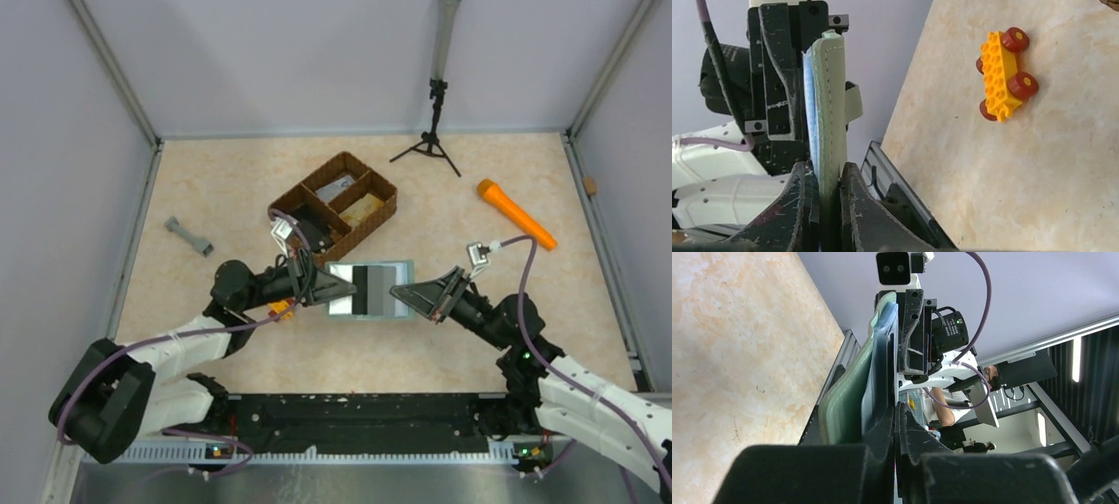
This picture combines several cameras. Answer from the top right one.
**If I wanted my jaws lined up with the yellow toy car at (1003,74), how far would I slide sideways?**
Right 0.174m.

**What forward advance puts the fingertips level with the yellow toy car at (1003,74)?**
0.204m.

